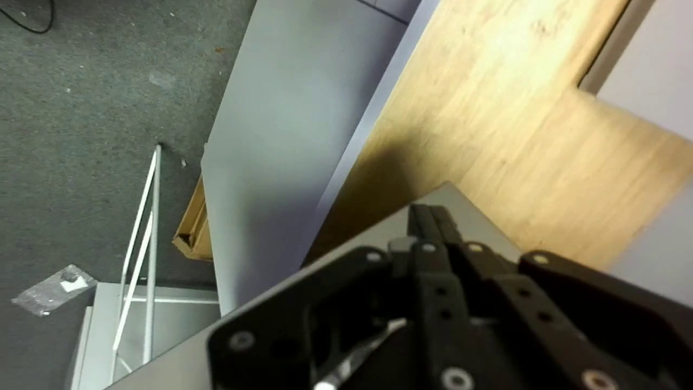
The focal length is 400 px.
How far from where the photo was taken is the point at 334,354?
0.375 ft

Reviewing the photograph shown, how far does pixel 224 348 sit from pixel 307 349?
1.8cm

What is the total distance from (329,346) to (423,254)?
0.129ft

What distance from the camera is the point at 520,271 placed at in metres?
0.125

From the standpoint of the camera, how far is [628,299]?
0.102 metres

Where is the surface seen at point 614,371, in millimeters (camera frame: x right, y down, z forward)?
(48, 32, 72)

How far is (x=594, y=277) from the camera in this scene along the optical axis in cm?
11.2

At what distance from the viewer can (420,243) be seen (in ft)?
0.434

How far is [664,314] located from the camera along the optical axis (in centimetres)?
9.6

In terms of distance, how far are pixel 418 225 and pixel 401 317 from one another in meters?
0.065

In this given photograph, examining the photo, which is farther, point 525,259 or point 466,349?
point 525,259

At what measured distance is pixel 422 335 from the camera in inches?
3.32

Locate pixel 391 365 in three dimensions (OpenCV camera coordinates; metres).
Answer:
(0.009, 0.036, 0.084)

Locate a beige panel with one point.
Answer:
(468, 211)

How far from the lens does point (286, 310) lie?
0.326 ft

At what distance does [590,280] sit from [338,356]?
0.074 m

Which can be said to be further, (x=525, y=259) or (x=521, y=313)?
(x=525, y=259)
